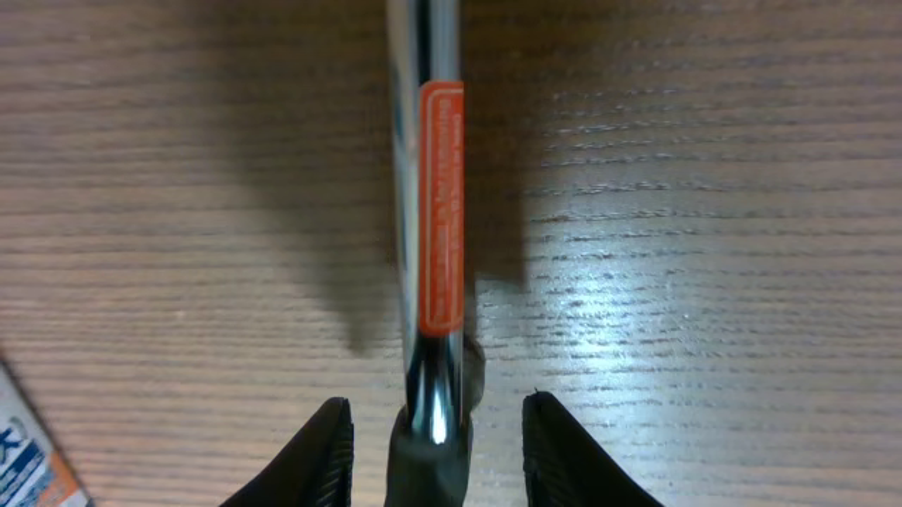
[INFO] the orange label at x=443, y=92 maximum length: 3.5 cm
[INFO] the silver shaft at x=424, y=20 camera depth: 5.4 cm
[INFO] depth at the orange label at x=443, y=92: 5.7 cm
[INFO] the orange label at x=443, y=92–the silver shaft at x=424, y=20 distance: 0.8 cm
